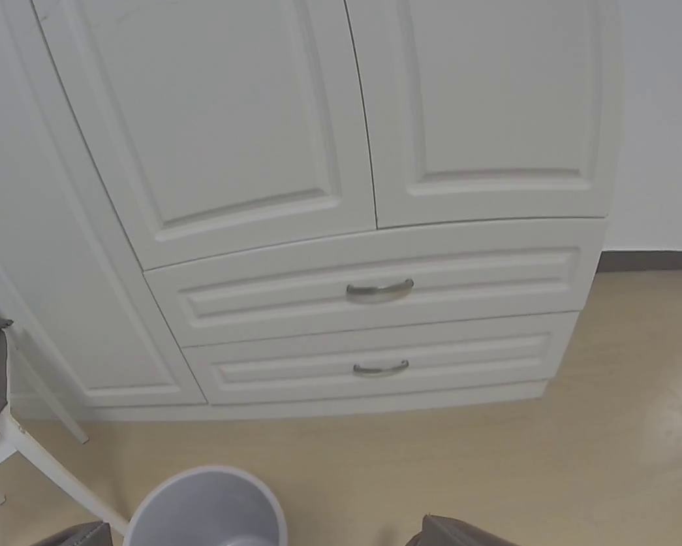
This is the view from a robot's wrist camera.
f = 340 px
Tell me the distance from the viewpoint to the spot at pixel (115,417).
Looks like 73.1 centimeters.
Distance of the spot at pixel (245,511) from the lens?
That's 43.1 centimeters.
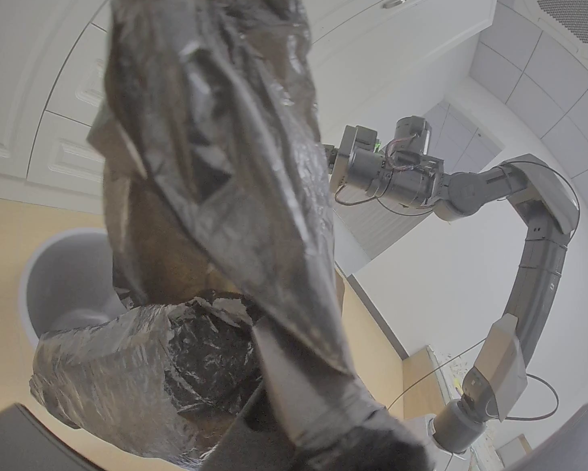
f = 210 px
Tell me the distance from the viewpoint to the spot at pixel (465,285).
Looks like 163.8 centimeters.
Distance of the spot at pixel (340,70) from the lens?
That's 54.5 centimeters.
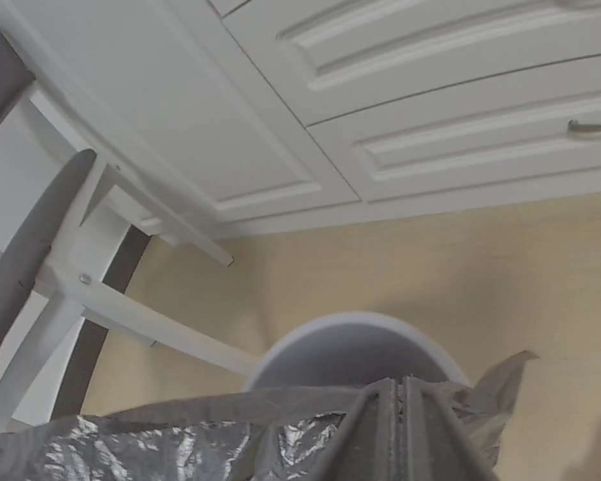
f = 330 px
Tell me the distance from the viewpoint to the spot at pixel (121,266).
Looks like 121.1 centimeters.
Distance of the spot at pixel (541,447) from the lens?
That's 29.0 centimeters.
